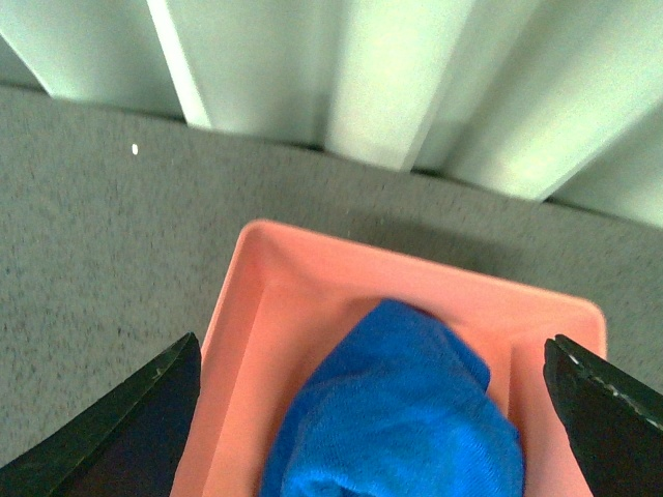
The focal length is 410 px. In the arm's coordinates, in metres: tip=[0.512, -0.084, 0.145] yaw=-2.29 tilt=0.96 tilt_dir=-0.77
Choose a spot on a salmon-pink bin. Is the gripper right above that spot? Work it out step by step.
Salmon-pink bin: pixel (260, 300)
Spot straight below the gripper: (320, 405)
Offset right in the image ≈ -0.049 m
Offset up in the image ≈ 0.088 m
Image right, in the arm's axes = (cos(yaw), sin(yaw)) = (cos(-2.29), sin(-2.29)) = (-0.659, -0.752)
Image up, in the arm's axes = (-sin(yaw), cos(yaw)) = (0.752, -0.659)
Move = offset right × image right + offset up × image up = -0.049 × (-0.659, -0.752) + 0.088 × (0.752, -0.659) = (0.098, -0.021) m
New position = tip + move = (0.512, -0.084) + (0.098, -0.021) = (0.610, -0.105) m
Length of the move = √(0.098² + (-0.021)²) = 0.100 m
Lined up (within 0.02 m)? 0.100 ≥ 0.02, so no
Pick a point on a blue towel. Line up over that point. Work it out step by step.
Blue towel: pixel (399, 415)
Spot straight below the gripper: (320, 405)
Offset right in the image ≈ 0.048 m
Offset up in the image ≈ -0.006 m
Image right, in the arm's axes = (cos(yaw), sin(yaw)) = (cos(-2.29), sin(-2.29)) = (-0.659, -0.752)
Image up, in the arm's axes = (-sin(yaw), cos(yaw)) = (0.752, -0.659)
Move = offset right × image right + offset up × image up = 0.048 × (-0.659, -0.752) + (-0.006) × (0.752, -0.659) = (-0.036, -0.032) m
New position = tip + move = (0.512, -0.084) + (-0.036, -0.032) = (0.476, -0.116) m
Length of the move = √((-0.036)² + (-0.032)²) = 0.048 m
Lined up before moving (within 0.02 m)? 0.048 ≥ 0.02, so no
